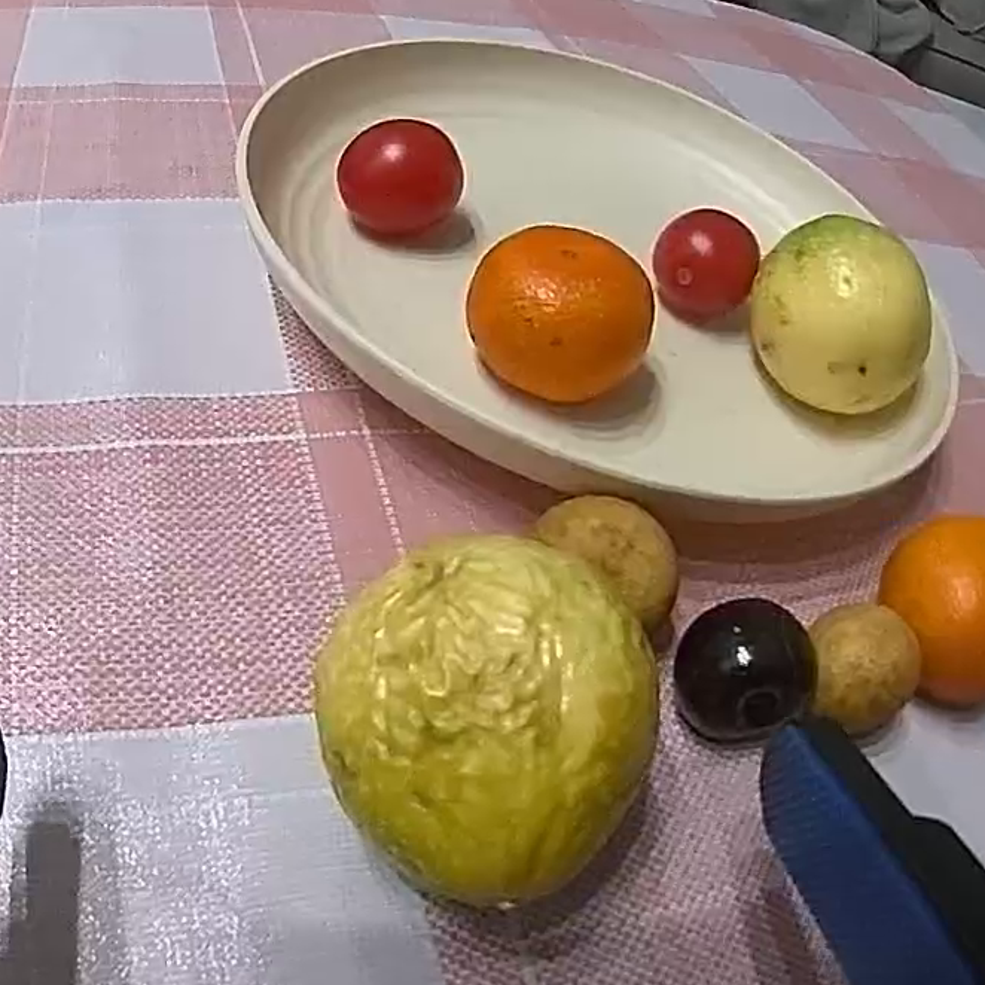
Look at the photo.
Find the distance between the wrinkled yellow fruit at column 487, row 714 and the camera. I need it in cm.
10.2 centimetres.
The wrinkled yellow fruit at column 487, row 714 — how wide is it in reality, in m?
0.043 metres.
